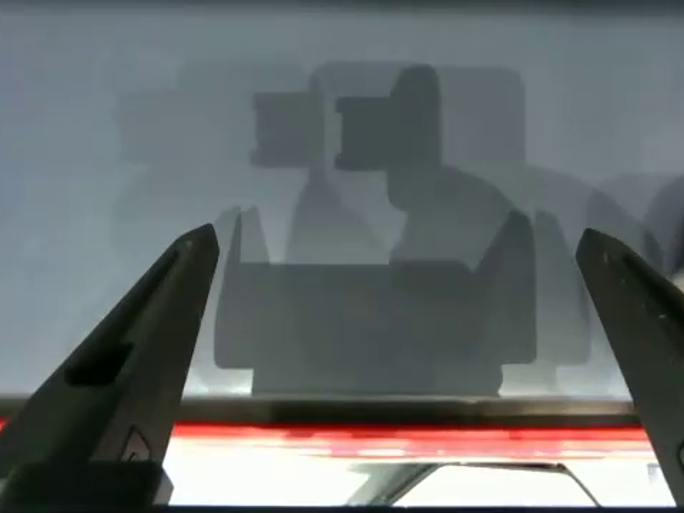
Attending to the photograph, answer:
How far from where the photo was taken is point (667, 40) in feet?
0.51

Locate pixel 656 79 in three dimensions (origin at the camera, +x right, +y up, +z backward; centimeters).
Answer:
(10.9, 6.1, -15.4)

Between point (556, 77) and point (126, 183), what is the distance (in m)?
0.15

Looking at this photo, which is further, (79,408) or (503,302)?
(503,302)

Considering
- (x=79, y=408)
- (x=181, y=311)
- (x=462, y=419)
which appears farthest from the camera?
(x=462, y=419)

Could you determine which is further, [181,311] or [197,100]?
[197,100]

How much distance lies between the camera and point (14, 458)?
0.07m

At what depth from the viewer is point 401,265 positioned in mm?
148

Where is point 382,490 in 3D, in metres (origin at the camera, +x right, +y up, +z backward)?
(0.014, -0.083, -0.161)

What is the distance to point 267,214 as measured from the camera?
0.15m

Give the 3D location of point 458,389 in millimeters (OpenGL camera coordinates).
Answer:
(37, -42, -143)

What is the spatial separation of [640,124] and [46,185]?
0.20 meters

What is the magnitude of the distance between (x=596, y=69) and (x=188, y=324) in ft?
0.51

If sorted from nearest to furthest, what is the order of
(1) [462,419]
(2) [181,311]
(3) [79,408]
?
(3) [79,408] < (2) [181,311] < (1) [462,419]

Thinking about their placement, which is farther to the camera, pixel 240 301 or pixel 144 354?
pixel 240 301

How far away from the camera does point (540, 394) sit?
14.1 cm

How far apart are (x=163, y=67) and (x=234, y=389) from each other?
0.11 meters

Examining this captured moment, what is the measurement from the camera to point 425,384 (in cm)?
14.3

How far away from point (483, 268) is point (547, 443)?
2.34 inches

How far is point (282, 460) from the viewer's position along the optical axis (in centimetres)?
15.3

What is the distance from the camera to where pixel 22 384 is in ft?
0.48

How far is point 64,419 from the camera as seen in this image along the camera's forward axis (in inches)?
2.86
